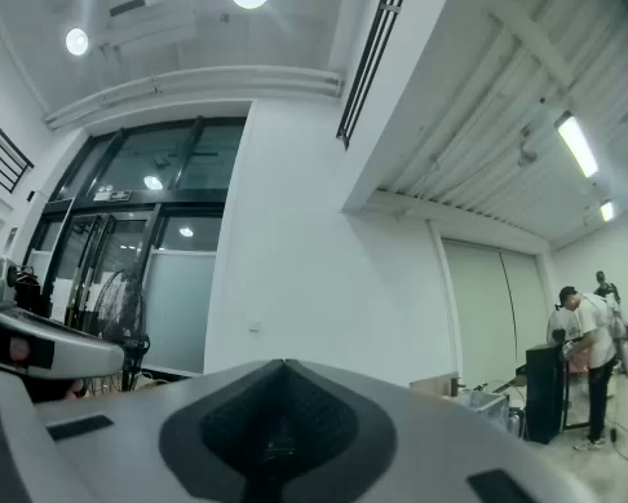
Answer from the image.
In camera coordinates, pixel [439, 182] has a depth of 194.6 cm.
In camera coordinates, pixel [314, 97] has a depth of 285.2 cm.
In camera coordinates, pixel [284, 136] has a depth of 232.3 cm.
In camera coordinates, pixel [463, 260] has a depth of 230.7 cm.
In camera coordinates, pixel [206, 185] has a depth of 231.0 cm.
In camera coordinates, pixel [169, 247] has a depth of 185.0 cm.
